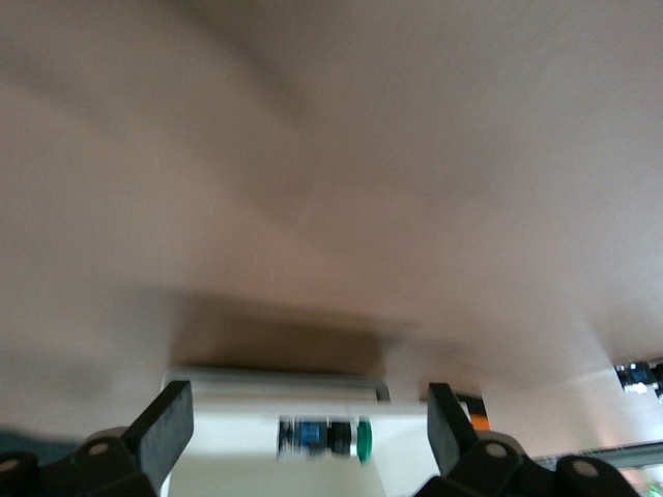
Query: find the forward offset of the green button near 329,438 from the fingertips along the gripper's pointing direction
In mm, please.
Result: 321 mm
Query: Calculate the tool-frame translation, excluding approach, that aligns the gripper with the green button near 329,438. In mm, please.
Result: 4 mm to the right and 199 mm down
